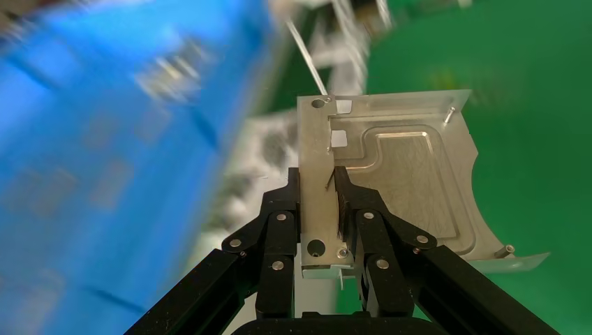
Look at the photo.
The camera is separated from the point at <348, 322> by 0.070 metres.
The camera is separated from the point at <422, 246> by 0.104 metres.
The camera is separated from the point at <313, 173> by 0.166 metres.
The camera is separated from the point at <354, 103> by 0.207 metres.
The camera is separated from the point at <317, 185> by 0.162 metres.
